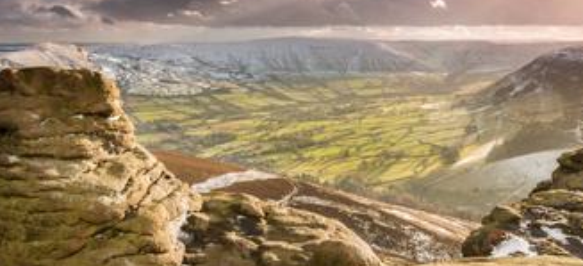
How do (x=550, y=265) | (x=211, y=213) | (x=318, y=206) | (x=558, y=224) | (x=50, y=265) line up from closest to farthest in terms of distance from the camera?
1. (x=550, y=265)
2. (x=50, y=265)
3. (x=211, y=213)
4. (x=558, y=224)
5. (x=318, y=206)

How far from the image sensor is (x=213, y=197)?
3496cm

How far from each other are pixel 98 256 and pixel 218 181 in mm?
53987

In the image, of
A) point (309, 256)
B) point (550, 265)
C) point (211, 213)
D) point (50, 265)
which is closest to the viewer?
point (550, 265)

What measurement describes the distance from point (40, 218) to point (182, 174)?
178 ft

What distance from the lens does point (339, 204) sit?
76020 mm

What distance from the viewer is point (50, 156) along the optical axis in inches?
1066

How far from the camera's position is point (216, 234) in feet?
97.6

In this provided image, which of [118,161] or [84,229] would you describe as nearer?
[84,229]

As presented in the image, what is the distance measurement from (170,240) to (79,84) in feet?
34.5

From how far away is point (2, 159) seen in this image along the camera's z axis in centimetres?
2713

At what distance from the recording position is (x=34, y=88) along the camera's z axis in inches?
1168

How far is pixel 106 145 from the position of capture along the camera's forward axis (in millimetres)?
29802

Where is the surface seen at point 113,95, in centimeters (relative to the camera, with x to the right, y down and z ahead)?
(-1062, -220, 3176)

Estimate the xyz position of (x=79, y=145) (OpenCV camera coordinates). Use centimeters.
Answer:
(-1105, 69, 2778)

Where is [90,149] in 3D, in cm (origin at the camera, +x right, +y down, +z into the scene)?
(-1066, 89, 2817)

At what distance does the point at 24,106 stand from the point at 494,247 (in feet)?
112

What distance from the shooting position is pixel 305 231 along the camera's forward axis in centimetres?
3087

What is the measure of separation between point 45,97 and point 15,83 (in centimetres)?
195

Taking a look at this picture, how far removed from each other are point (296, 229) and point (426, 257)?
114 feet

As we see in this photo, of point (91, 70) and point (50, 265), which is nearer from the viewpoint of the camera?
point (50, 265)

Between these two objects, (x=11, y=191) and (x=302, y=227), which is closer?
(x=11, y=191)

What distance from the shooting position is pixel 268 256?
27497 millimetres
